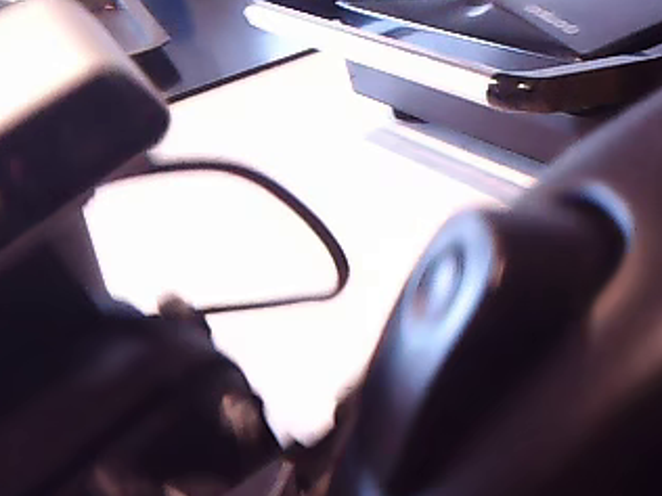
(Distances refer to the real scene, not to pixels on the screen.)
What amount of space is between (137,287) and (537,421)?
520 mm

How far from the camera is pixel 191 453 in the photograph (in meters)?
0.181

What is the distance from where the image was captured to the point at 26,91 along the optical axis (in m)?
0.153

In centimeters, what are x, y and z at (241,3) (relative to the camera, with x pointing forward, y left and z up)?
(99.2, 8.7, 24.6)

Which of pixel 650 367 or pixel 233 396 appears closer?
pixel 650 367

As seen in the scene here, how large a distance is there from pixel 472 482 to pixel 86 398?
0.368 ft

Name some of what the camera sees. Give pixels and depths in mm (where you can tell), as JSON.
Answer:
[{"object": "cable", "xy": [329, 239]}, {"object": "flat black appliance", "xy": [543, 3], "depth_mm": 582}, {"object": "handle", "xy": [656, 306], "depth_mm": 80}]

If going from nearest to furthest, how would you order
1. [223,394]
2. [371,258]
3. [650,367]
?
[650,367]
[223,394]
[371,258]

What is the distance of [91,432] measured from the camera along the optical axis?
177mm

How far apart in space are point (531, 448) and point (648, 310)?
16 millimetres

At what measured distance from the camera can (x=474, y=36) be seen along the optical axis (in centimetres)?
54.7

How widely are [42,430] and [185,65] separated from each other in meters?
0.699

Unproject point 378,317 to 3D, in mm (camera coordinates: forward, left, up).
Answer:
(505, -25, -37)

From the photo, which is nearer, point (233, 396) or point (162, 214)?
point (233, 396)

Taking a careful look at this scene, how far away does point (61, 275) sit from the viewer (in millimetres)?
187

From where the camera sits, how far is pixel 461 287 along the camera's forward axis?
0.279ft

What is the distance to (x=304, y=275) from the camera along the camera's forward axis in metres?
0.562

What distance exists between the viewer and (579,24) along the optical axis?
1.762 ft
